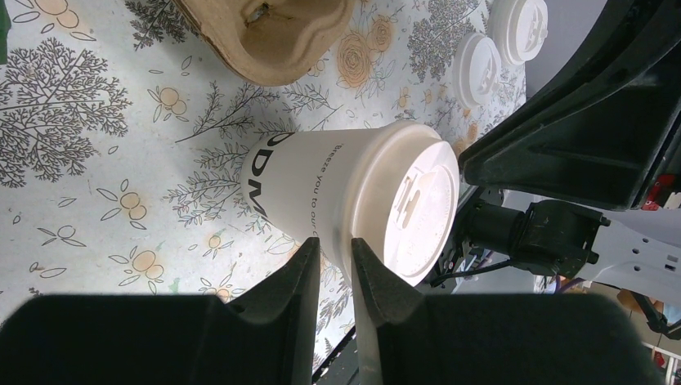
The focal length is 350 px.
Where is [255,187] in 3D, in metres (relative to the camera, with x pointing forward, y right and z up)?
(0.219, -0.053, 0.003)

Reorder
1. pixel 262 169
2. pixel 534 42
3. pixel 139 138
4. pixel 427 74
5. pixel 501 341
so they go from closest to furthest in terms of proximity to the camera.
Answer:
pixel 501 341, pixel 139 138, pixel 262 169, pixel 427 74, pixel 534 42

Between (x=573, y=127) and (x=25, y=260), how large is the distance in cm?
26.9

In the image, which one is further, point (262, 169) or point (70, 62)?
point (262, 169)

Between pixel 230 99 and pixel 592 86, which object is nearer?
pixel 592 86

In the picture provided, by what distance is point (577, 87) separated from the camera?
176 millimetres

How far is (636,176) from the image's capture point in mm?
164

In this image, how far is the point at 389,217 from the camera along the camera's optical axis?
5.94 inches

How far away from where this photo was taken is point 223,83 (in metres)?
0.216

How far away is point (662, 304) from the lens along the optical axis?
36.8cm

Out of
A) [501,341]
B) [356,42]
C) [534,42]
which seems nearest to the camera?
[501,341]

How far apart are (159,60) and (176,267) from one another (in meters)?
0.121

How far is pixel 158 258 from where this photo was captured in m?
0.208

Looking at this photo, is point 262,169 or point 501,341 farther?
point 262,169

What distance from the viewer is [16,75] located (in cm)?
15.1

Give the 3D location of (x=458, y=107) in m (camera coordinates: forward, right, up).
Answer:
(0.428, 0.144, 0.104)

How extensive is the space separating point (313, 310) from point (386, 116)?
0.243 meters

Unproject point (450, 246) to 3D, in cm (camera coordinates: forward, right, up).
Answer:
(46.1, 14.4, -7.1)

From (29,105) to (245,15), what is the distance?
11.8 centimetres

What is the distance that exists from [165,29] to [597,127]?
226 mm

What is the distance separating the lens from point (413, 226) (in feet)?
0.564

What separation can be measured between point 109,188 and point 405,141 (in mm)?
154

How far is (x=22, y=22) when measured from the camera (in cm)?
14.9
